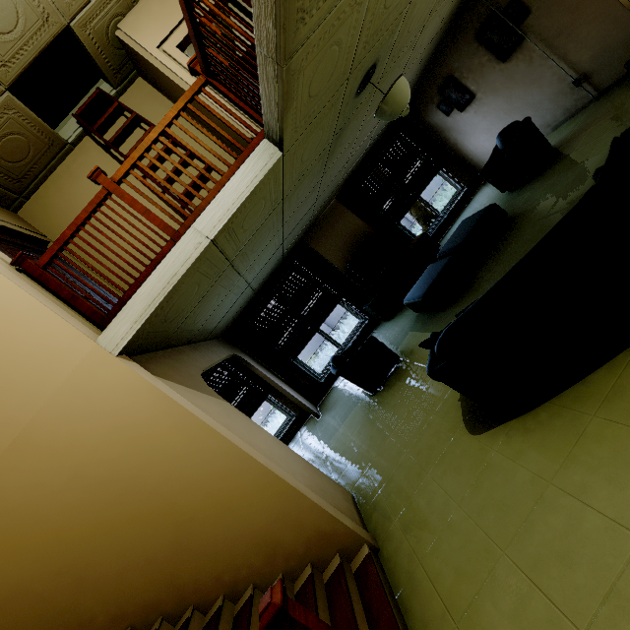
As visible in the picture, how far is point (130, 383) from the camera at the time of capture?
2586 millimetres

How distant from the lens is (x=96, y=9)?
3646 mm

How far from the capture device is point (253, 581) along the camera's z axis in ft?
8.66

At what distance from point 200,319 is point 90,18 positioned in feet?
12.1

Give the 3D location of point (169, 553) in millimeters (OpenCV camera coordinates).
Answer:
(-1188, 1954, 2578)

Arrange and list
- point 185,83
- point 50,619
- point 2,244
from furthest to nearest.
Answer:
point 185,83, point 2,244, point 50,619

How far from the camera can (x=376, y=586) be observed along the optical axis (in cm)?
233

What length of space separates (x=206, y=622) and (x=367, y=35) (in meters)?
4.98

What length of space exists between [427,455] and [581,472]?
54.5 inches

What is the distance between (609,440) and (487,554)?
39.3 inches

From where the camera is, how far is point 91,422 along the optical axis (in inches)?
100

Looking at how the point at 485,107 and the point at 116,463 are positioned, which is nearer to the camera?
the point at 116,463

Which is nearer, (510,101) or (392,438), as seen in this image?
(392,438)

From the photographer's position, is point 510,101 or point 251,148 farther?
point 510,101

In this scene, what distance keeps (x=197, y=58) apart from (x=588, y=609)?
4.50 meters

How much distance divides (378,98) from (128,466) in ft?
18.0

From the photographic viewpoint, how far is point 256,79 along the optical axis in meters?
2.57

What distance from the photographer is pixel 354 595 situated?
2.38 metres

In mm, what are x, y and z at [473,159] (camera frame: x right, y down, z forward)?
(4045, -3945, 8016)

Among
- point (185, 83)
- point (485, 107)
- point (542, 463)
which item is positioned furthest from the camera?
point (485, 107)

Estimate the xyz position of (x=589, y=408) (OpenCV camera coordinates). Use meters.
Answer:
(1.76, 0.60, 2.02)

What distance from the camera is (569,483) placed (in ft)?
6.00

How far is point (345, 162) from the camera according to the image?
5.86 metres
